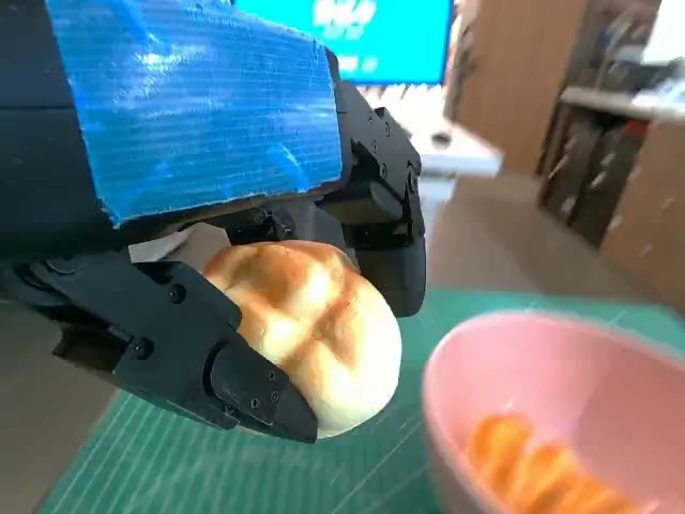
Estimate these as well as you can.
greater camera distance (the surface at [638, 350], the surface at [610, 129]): surface at [610, 129]
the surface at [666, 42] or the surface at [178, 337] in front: surface at [178, 337]
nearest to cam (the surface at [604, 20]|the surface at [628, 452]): surface at [628, 452]
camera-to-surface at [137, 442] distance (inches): 11.0
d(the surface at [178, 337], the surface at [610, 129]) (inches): 114.5
